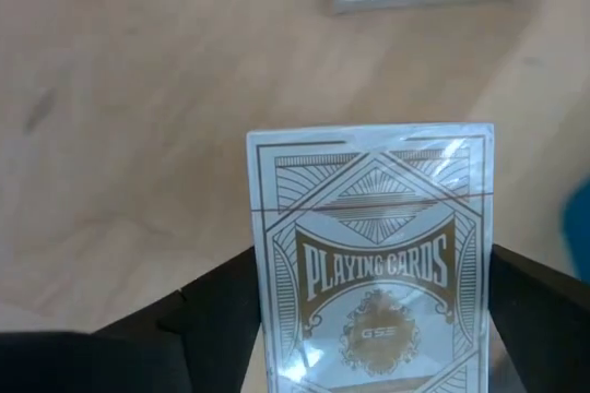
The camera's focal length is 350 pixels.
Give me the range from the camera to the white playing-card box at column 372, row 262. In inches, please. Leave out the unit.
3.7

